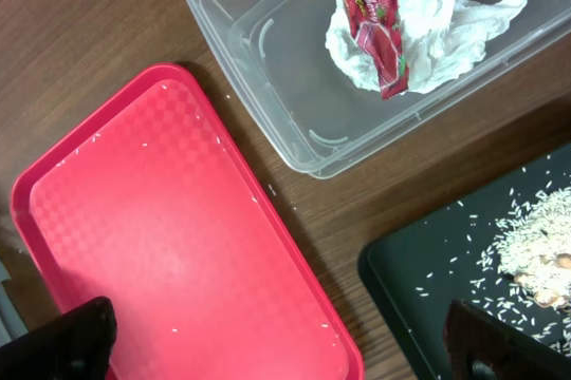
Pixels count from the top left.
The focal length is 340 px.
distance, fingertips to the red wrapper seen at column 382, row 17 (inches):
11.2
